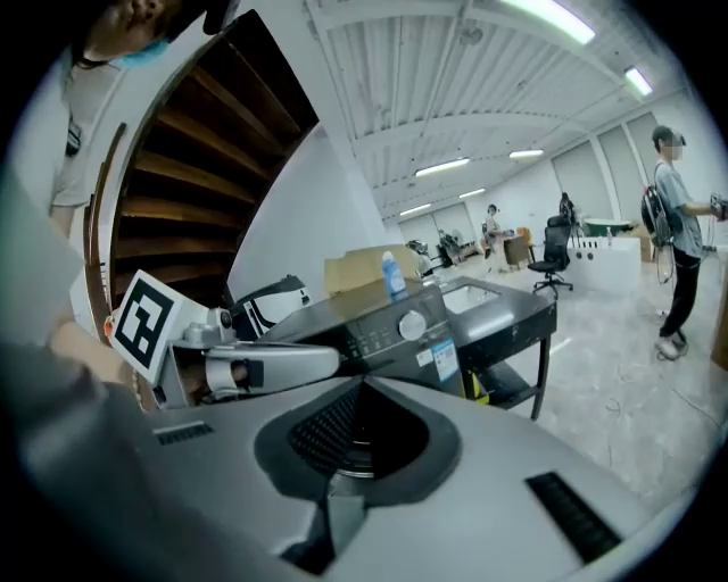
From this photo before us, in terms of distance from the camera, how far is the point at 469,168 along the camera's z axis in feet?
10.713

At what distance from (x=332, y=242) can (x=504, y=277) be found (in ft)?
11.701

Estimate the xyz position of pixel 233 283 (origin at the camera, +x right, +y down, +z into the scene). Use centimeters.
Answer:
(-141.4, -9.3, 155.7)

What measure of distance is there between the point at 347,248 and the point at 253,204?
101.6 centimetres

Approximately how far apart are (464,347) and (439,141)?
3224mm

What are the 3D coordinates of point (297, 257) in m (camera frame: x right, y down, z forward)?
(-0.622, -0.313, 1.460)

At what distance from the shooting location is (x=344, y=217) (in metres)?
1.405

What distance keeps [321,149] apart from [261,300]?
56.79 inches

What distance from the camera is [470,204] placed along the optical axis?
4.443m

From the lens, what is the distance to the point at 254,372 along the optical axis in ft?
0.325

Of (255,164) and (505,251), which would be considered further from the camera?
(505,251)

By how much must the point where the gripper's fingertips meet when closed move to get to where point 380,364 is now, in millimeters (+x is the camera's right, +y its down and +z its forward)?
(38, 113, 272)

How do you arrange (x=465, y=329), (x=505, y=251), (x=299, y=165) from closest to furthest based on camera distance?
1. (x=465, y=329)
2. (x=299, y=165)
3. (x=505, y=251)

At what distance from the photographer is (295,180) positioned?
1.349 m

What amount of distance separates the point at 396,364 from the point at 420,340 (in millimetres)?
79

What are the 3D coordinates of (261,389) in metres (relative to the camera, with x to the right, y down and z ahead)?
(-0.073, 0.067, 0.098)

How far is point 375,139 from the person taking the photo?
1.771 m

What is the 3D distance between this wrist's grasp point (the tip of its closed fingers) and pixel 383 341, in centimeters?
27.8

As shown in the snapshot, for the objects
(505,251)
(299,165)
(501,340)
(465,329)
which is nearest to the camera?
(501,340)

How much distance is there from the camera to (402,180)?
3.212m

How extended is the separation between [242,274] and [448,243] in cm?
475.8

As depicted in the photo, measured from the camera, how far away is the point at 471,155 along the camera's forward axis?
2701 mm

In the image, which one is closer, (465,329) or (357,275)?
(465,329)

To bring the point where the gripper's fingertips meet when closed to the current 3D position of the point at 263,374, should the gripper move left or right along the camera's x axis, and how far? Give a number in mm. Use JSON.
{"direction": "left", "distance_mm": 64}

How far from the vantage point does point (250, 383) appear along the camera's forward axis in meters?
0.096

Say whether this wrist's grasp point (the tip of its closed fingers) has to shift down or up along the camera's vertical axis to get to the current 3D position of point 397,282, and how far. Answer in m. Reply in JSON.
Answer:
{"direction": "up", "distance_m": 0.080}

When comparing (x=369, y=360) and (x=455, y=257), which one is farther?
(x=455, y=257)
